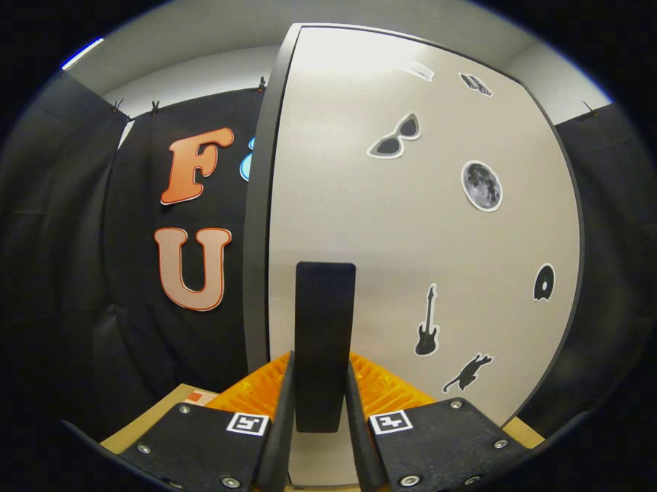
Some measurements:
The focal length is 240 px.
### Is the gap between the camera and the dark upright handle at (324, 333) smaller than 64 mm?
Nope

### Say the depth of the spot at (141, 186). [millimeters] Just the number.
718

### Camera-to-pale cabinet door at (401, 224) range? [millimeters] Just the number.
156

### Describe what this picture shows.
A gripper with orange fingers is at a black upright handle on a pale door covered in stickers, with black curtains and large orange letters behind it.

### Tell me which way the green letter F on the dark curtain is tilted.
The letter F is orange rather than green, and its top leans to the right.

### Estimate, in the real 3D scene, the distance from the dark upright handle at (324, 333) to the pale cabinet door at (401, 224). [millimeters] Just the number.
94

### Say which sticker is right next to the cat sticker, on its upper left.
The guitar sticker is next to the cat, on its upper left.

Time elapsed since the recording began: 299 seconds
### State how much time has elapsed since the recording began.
299 seconds

